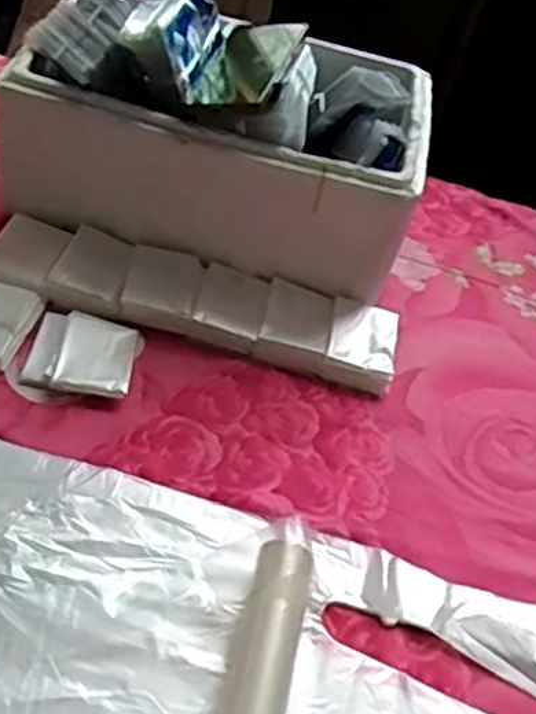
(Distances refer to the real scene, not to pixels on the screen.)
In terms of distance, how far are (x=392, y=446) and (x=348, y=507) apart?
84 mm

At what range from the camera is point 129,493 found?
0.608 meters

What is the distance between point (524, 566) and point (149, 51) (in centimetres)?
53.0

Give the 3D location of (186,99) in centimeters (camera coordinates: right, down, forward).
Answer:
(-7.4, -23.2, 71.7)

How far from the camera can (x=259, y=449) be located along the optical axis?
0.670 metres

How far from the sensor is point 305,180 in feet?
2.336

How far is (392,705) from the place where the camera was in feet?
1.743

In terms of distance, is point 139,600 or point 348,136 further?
point 348,136

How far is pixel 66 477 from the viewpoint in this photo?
0.600 metres

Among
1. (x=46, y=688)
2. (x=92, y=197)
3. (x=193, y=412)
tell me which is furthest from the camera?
(x=92, y=197)

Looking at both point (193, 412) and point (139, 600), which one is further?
point (193, 412)

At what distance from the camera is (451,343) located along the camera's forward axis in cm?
80.4

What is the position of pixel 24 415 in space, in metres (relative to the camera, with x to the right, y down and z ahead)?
(-0.202, 0.048, 0.645)

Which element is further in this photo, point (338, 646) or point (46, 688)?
point (338, 646)

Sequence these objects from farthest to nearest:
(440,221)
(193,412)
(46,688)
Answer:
(440,221) → (193,412) → (46,688)

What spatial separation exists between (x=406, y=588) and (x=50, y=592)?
256 millimetres

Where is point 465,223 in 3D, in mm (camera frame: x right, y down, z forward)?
(231, -158, 960)

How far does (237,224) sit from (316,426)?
208 mm

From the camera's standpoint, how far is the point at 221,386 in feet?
2.333

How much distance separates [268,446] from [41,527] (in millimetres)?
201

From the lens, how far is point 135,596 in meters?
0.540

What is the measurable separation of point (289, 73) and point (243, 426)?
1.037 feet

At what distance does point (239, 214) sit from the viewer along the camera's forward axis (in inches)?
29.54
